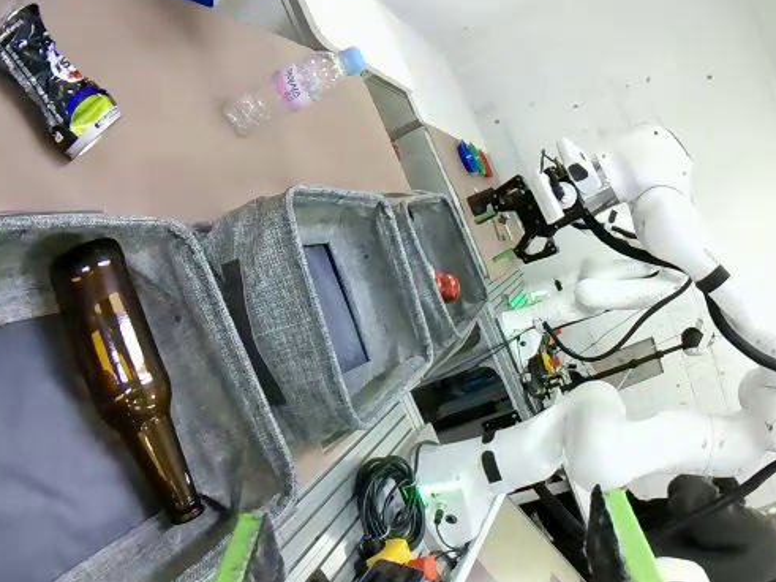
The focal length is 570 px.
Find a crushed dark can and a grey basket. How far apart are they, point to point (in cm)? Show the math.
Crushed dark can: pixel (79, 109), depth ≈ 34.7 cm
Grey basket: pixel (258, 244), depth ≈ 45.3 cm
Difference in the image plane ≈ 15.1 cm
Depth difference = 45.3 - 34.7 = 10.6 cm
Total distance = √(difference in the image plane² + depth difference²) = √(15.1² + 10.6²) = 18.4 cm
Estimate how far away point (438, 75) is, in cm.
235.6
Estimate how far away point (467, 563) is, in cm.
100.4
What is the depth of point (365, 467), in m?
0.91
